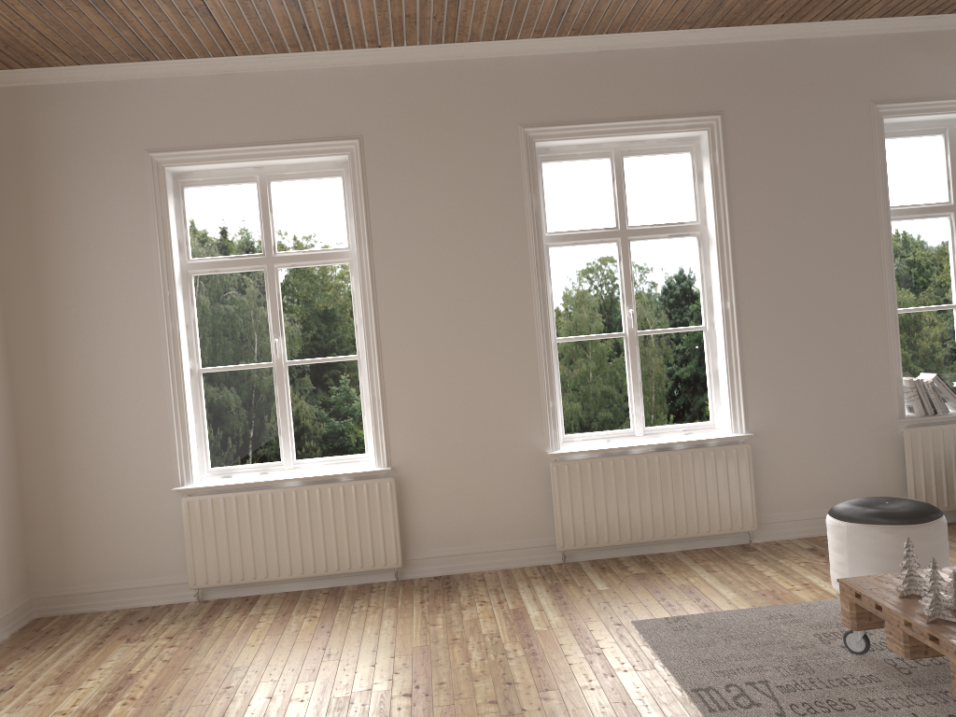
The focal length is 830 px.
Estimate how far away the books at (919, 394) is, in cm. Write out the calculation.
Edge pixels: (916, 377), (916, 416)
True size ≈ 24.2 cm
Apparent size = 416 − 377 = 39 px
Distance = focal length × true size ÷ apparent size = 830 × 24.2 ÷ 39 = 515.0 cm
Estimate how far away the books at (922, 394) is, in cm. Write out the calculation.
Edge pixels: (911, 377), (933, 415)
True size ≈ 27.5 cm
Apparent size = √((933 − 911)² + (415 − 377)²) = 44 px
Distance = focal length × true size ÷ apparent size = 830 × 27.5 ÷ 44 = 518.8 cm
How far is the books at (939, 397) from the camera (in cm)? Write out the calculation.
Edge pixels: (931, 380), (944, 414)
True size ≈ 22.8 cm
Apparent size = √((944 − 931)² + (414 − 380)²) = 36 px
Distance = focal length × true size ÷ apparent size = 830 × 22.8 ÷ 36 = 525.7 cm
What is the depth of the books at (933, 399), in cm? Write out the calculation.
Edge pixels: (927, 380), (942, 414)
True size ≈ 23.4 cm
Apparent size = √((942 − 927)² + (414 − 380)²) = 37 px
Distance = focal length × true size ÷ apparent size = 830 × 23.4 ÷ 37 = 524.9 cm
